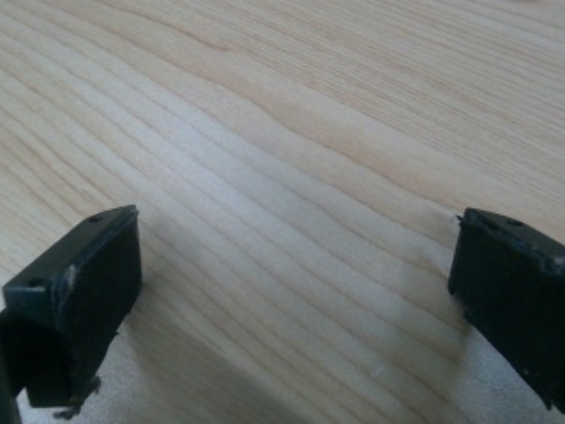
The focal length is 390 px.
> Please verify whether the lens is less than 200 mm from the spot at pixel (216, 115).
Yes
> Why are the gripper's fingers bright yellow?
The gripper's fingers aren't yellow; they are black.
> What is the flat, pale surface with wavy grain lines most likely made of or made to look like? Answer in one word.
Wood
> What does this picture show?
Two dark gripper fingers, one on each side, are held apart over a light surface with a wavy grain, with nothing between them.
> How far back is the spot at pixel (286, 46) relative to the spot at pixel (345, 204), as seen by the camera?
Around 27 mm deeper.
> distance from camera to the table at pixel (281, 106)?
The table at pixel (281, 106) sits about 135 mm away.
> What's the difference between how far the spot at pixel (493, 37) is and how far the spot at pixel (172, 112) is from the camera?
22 mm farther.
